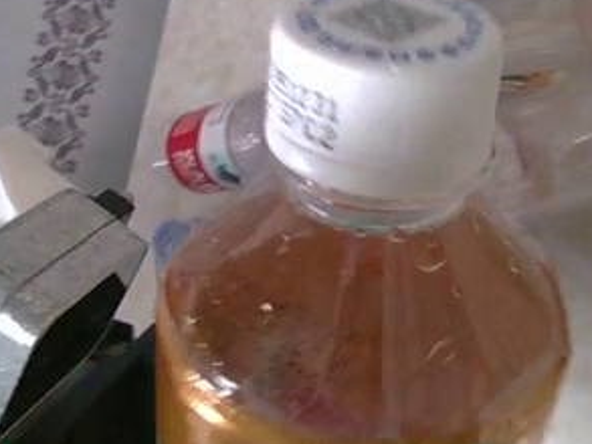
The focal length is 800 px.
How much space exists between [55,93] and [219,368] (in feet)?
2.46

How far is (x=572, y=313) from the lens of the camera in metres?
0.34

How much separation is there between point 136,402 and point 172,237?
1.166ft

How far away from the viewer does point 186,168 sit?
0.55 meters

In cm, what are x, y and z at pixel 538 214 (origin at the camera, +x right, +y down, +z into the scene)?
(11.1, -0.3, 36.4)

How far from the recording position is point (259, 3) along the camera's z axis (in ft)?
2.10

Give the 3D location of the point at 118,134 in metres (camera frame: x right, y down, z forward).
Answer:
(-0.190, -0.094, 0.850)

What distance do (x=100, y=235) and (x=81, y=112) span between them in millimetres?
690

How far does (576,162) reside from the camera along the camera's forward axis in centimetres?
30.5

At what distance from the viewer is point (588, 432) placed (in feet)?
1.06

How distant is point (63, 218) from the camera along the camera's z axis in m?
0.17

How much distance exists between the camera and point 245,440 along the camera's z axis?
0.11 meters

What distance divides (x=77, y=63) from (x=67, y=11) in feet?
0.18

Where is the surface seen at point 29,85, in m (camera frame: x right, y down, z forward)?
(-0.269, -0.138, 0.798)

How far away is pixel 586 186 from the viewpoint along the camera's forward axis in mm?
306

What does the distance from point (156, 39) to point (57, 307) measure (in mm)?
750

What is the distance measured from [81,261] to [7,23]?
694 mm

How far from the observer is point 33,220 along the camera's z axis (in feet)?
0.54
